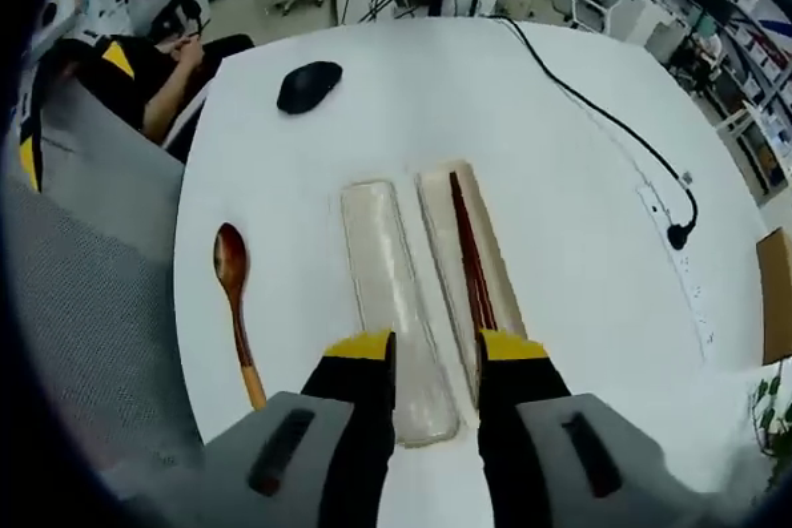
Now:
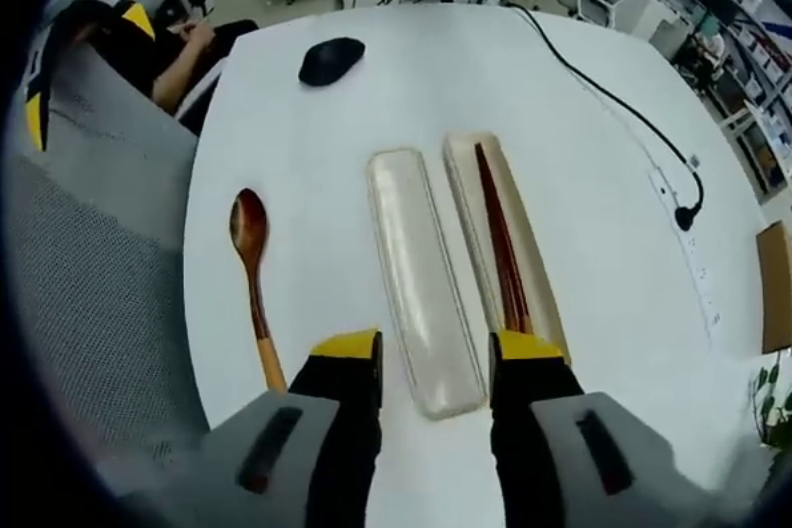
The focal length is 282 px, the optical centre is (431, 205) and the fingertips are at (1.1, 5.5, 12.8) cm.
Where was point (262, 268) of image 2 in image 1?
[244, 300]
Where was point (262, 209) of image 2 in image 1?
[242, 244]
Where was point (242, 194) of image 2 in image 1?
[223, 229]
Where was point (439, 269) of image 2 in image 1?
[412, 305]
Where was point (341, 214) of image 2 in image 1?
[315, 248]
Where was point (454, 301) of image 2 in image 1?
[426, 338]
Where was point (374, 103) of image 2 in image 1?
[350, 131]
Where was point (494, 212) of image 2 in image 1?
[467, 246]
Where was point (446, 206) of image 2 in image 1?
[418, 242]
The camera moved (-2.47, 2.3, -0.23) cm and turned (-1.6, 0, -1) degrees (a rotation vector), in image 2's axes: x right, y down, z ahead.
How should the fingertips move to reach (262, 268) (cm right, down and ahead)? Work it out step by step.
Match in image 1: (244, 300)
Lens distortion: too large to triangulate
Depth by eye ≈ 20.4 cm
Right of the camera ≈ -14.4 cm
Down from the camera ≈ 5.4 cm
From the fingertips = (right, down, depth) − fingertips = (-14.4, 5.4, 20.4) − (1.1, 5.5, 12.8) = (-15.5, -0.1, 7.6) cm
Between the fingers? no
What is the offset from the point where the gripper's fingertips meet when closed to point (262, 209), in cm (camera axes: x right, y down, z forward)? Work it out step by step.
Match in image 1: (242, 244)
Lens distortion: too large to triangulate
Depth by eye ≈ 21.7 cm
Right of the camera ≈ -14.9 cm
Down from the camera ≈ 0.4 cm
From the fingertips = (right, down, depth) − fingertips = (-14.9, 0.4, 21.7) − (1.1, 5.5, 12.8) = (-16.0, -5.1, 8.9) cm
Between the fingers? no
